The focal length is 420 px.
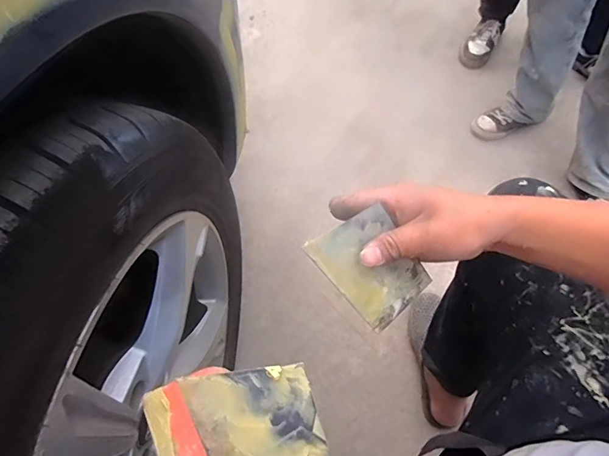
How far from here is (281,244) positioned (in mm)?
1088

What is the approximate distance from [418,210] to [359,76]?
124.2 centimetres

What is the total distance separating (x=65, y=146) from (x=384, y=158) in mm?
1083

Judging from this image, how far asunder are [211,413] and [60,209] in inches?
6.40

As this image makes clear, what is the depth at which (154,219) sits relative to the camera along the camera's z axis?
381 mm

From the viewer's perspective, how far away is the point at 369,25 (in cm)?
163.0

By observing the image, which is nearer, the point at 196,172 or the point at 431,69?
the point at 196,172

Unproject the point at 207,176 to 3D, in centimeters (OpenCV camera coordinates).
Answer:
(-11.8, -6.4, 51.9)

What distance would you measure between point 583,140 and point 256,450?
1.190 meters

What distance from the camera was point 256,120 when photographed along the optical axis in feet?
4.483

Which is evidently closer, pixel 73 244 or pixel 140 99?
pixel 73 244

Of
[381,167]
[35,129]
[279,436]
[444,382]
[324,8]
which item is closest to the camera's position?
[279,436]

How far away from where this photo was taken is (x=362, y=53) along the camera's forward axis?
154.7 cm

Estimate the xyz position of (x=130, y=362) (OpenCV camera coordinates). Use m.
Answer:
(-0.198, 0.153, 0.483)

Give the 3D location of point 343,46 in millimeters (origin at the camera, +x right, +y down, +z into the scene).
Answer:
(143, -672, 1569)

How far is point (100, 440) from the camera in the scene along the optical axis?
35.3 centimetres

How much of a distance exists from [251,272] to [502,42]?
1.353 metres

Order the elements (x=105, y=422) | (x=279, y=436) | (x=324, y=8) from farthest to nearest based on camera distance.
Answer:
1. (x=324, y=8)
2. (x=105, y=422)
3. (x=279, y=436)

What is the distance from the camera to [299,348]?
3.116ft

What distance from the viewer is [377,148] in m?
1.311

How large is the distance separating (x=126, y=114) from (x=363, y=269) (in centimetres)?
25.1

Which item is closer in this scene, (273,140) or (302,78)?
(273,140)

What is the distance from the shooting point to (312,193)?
1.192 metres
